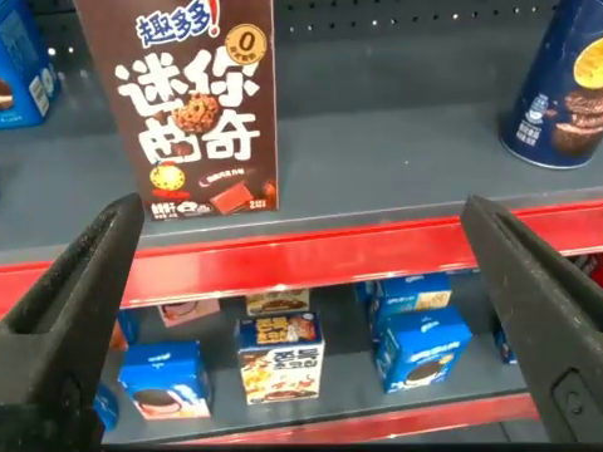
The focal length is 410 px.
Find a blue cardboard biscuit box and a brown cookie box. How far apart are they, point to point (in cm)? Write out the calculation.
Blue cardboard biscuit box: at (425, 338), depth ~ 51.0 cm
Brown cookie box: at (190, 83), depth ~ 21.5 cm
Offset across the image ~ 31.8 cm
Depth offset = 51.0 - 21.5 = 29.5 cm
Distance = sqrt(offset across the image**2 + depth offset**2) = sqrt(31.8**2 + 29.5**2) = 43.4 cm
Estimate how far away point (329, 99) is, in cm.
37.7
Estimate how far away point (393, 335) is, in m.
0.518
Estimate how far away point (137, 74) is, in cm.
20.9
